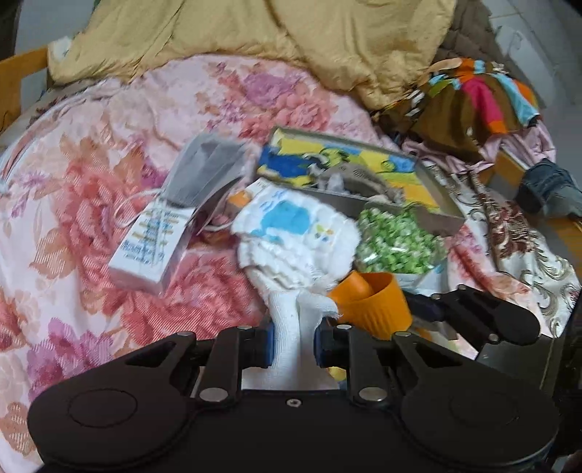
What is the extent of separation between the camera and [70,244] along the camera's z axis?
17.2 centimetres

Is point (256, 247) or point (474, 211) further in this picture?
point (474, 211)

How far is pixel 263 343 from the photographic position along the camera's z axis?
10.3 centimetres

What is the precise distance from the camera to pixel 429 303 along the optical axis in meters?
0.20

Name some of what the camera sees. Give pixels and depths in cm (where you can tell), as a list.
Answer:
- bunched white cloth (291,328)
- orange cap (371,304): 18.8 cm

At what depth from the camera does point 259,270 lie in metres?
0.23

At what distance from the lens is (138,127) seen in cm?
31.6

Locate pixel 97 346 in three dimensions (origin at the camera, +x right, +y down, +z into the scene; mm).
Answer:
(-137, 66, 144)

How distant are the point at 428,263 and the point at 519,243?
0.27 meters

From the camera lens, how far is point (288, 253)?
246 millimetres

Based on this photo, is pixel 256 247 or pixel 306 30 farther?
pixel 306 30

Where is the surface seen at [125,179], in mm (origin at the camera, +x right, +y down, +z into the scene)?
(-201, -85, 272)

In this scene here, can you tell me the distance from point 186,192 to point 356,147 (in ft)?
1.49

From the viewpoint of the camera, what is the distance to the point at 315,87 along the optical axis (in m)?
0.64

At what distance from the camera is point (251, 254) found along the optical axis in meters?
0.23

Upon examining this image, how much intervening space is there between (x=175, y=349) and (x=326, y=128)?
661 millimetres

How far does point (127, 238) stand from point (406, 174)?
1.860ft

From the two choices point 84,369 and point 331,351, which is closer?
point 331,351
